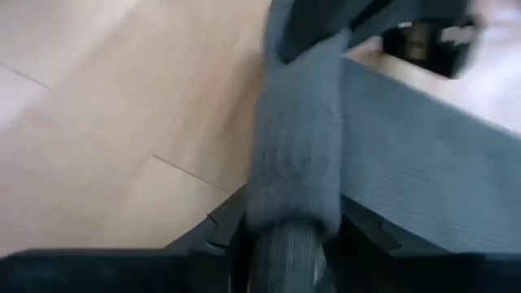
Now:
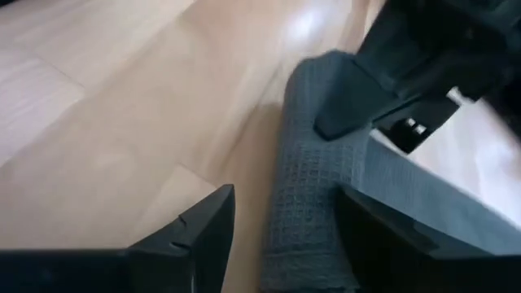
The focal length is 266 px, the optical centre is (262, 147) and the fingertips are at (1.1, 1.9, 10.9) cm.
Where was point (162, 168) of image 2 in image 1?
[133, 163]
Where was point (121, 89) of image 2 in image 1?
[85, 80]
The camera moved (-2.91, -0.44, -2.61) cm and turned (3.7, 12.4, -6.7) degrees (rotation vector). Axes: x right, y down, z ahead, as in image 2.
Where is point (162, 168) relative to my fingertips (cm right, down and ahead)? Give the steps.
Match in image 1: (133, 163)
Lens distortion: small
Without the rotation = (133, 163) rotated by (-3.7, -12.4, 6.7) degrees = (49, 163)
Parallax in x = 49 - 162 = -113 px
Pixels from centre = 49 - 262 = -213 px
Depth = (focal length · move right - pixels from centre · move ahead) / parallax = (266 · (-2.91) - (-213) · (-2.61)) / (-113) = (-774.06 - 555.93) / (-113) = -1329.99 / (-113) = 11.8 cm
Right of the camera = (x - centre x) · depth / focal length = (162 - 262) · 11.8 / 266 = -4.4 cm
Down from the camera = (y - centre y) · depth / focal length = (168 - 147) · 11.8 / 266 = 0.9 cm
From the fingertips = (right, down, depth) - fingertips = (-4.4, 0.9, 11.8) - (1.1, 1.9, 10.9) = (-5.5, -1.0, 0.9) cm
Is that point where the fingertips would close? no
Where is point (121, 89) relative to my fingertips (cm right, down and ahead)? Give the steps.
Match in image 1: (85, 80)
Lens distortion: small
Without the rotation = (85, 80) rotated by (-3.7, -12.4, 6.7) degrees = (2, 60)
Parallax in x = 2 - 121 = -119 px
Pixels from centre = 2 - 262 = -260 px
Depth = (focal length · move right - pixels from centre · move ahead) / parallax = (266 · (-2.91) - (-260) · (-2.61)) / (-119) = (-774.06 - 678.6) / (-119) = -1452.66 / (-119) = 12.2 cm
Right of the camera = (x - centre x) · depth / focal length = (121 - 262) · 12.2 / 266 = -6.5 cm
Down from the camera = (y - centre y) · depth / focal length = (89 - 147) · 12.2 / 266 = -2.7 cm
From the fingertips = (right, down, depth) - fingertips = (-6.5, -2.7, 12.2) - (1.1, 1.9, 10.9) = (-7.6, -4.6, 1.3) cm
Is that point where the fingertips would close? no
